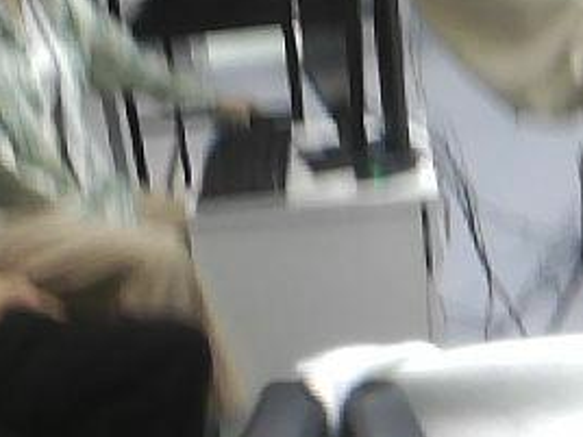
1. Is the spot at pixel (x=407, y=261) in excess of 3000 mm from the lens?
No
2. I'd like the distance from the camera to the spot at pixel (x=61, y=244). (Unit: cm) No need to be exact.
166 cm
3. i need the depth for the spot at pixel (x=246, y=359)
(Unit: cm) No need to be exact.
196 cm
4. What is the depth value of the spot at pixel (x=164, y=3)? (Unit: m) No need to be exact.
2.58 m
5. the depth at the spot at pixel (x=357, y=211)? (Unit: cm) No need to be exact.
188 cm
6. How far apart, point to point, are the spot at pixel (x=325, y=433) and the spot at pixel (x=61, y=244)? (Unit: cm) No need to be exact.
160 cm
